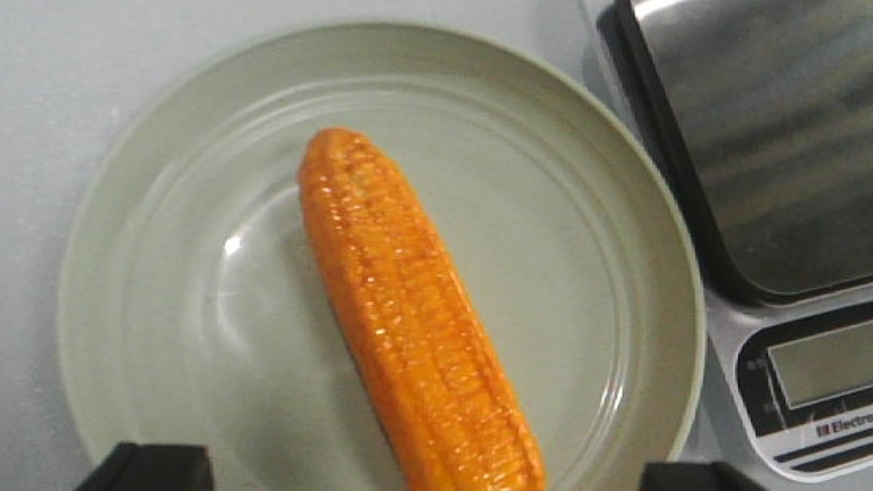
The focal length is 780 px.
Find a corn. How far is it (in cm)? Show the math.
Position in the image: (453, 420)
Edges: (356, 360), (473, 311)
Size in the image = √((473 - 356)² + (360 - 311)²) = 127 px
True size ≈ 3.7 cm
Depth = focal length × true size / size in the image = 780 × 3.7 / 127 = 22.7 cm
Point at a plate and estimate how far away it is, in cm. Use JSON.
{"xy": [202, 337], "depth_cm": 24.8}
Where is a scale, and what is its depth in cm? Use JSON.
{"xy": [780, 99], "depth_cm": 27.4}
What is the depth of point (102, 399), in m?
0.225
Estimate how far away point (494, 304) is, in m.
0.267
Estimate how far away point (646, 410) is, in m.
0.250
